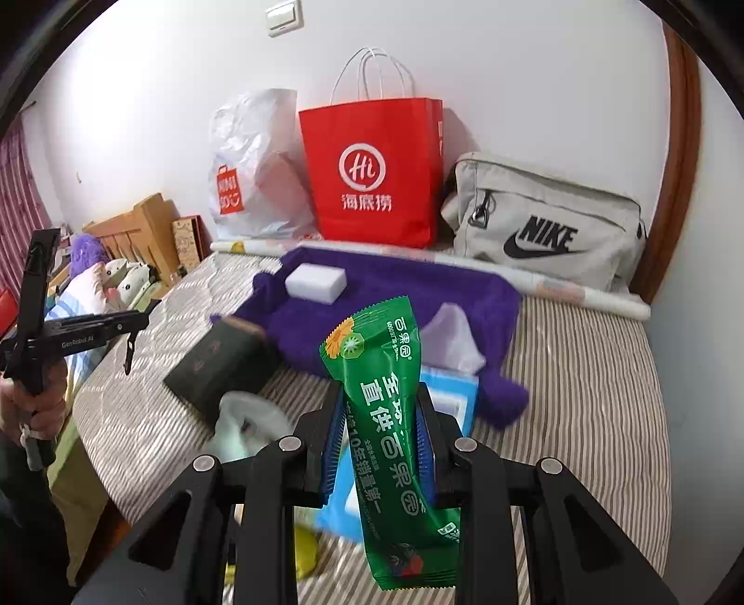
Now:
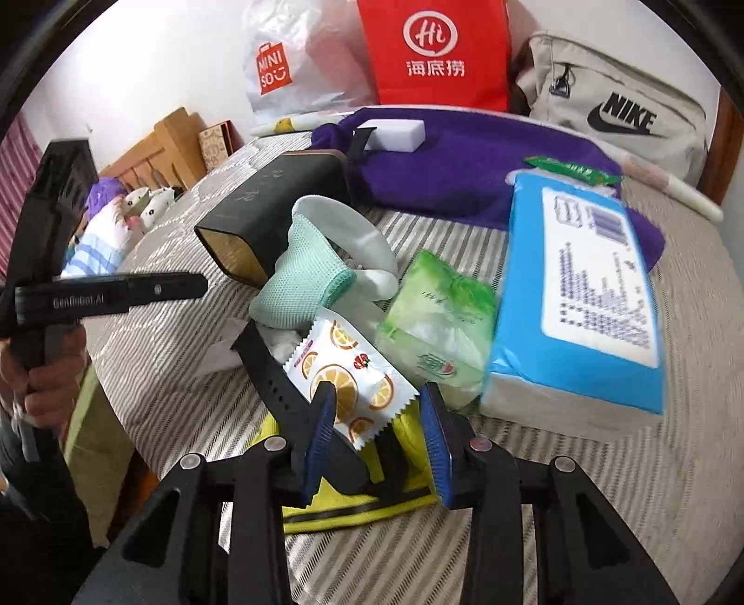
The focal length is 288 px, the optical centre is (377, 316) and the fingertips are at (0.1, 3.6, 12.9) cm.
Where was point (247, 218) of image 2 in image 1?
[196, 387]
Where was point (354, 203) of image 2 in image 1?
[275, 365]
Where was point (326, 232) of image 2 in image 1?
[242, 418]
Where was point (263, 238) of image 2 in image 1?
[207, 403]
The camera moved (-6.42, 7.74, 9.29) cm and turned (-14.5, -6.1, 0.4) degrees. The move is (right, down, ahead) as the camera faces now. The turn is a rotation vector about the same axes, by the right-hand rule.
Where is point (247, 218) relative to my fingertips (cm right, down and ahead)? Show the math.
Match in image 1: (196, 387)
Lens distortion: too large to triangulate
Estimated depth ≈ 17.2 cm
Right of the camera ≈ -8.8 cm
Down from the camera ≈ -6.6 cm
From the fingertips = (right, down, depth) − fingertips = (-8.8, -6.6, 17.2) − (0.1, 3.6, 12.9) = (-8.9, -10.2, 4.3) cm
Between the fingers? no
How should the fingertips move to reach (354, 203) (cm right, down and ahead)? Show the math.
Match in image 1: (275, 365)
Lens distortion: too large to triangulate
Estimated depth ≈ 25.4 cm
Right of the camera ≈ -2.2 cm
Down from the camera ≈ -10.5 cm
From the fingertips = (right, down, depth) − fingertips = (-2.2, -10.5, 25.4) − (0.1, 3.6, 12.9) = (-2.3, -14.1, 12.5) cm
Between the fingers? no
